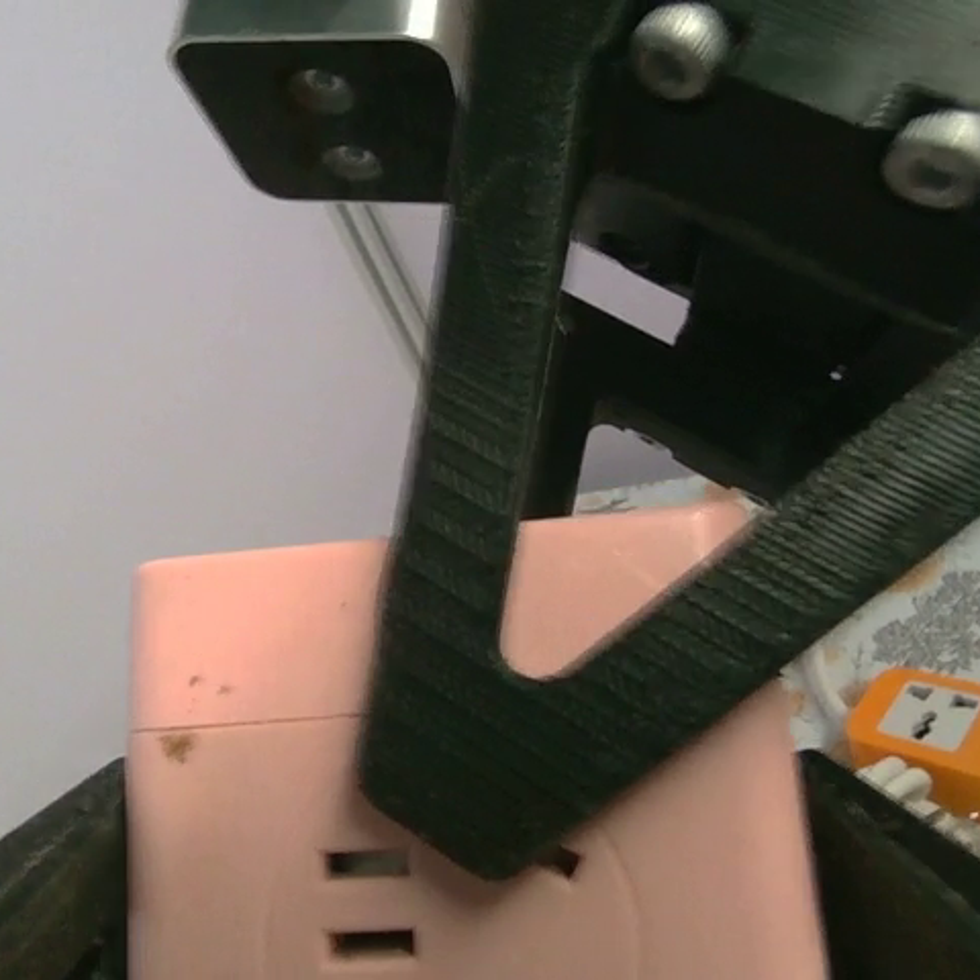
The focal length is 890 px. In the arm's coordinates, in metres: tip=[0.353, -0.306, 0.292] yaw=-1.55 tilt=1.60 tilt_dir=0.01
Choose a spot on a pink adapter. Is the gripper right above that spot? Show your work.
Pink adapter: pixel (286, 889)
Going straight down, the gripper lands at: (467, 807)
Error right in the image ~ -0.010 m
Error up in the image ~ -0.019 m
Image right, in the arm's axes = (cos(yaw), sin(yaw)) = (cos(-1.55), sin(-1.55)) = (0.021, -1.000)
Image up, in the arm's axes = (-sin(yaw), cos(yaw)) = (1.000, 0.021)
Move = error right * image right + error up * image up = -0.010 * (0.021, -1.000) + (-0.019) * (1.000, 0.021) = (-0.019, 0.010) m
New position = tip + move = (0.353, -0.306) + (-0.019, 0.010) = (0.334, -0.296) m
Distance to move = sqrt((-0.019)**2 + 0.010**2) = 0.021 m
Lined up (within 0.02 m)? 0.021 >= 0.02, so no
